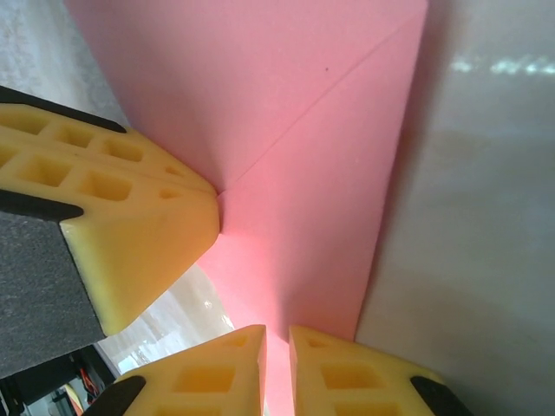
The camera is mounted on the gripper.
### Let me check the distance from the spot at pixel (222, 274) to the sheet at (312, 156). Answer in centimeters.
5.8 centimeters

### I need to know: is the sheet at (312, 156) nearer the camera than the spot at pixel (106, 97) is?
yes

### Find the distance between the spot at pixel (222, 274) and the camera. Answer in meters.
0.111 meters

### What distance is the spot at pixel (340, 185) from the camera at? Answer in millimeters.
67 millimeters

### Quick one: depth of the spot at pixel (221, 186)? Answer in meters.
0.096 meters

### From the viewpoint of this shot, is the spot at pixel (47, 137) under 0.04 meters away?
no

